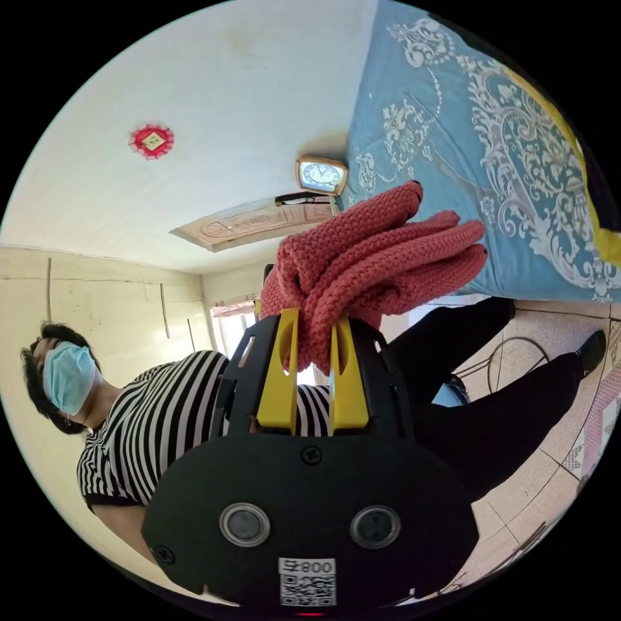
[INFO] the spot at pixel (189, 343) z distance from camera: 2.98 m
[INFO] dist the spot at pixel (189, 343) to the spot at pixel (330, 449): 3.81 m
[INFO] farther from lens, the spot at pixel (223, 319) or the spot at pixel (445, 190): the spot at pixel (223, 319)
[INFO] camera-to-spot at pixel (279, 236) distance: 2.39 m
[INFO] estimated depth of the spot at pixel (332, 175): 1.06 m
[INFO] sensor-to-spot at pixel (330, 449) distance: 0.05 m
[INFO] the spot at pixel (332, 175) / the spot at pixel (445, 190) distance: 1.01 m
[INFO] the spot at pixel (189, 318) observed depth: 3.06 m
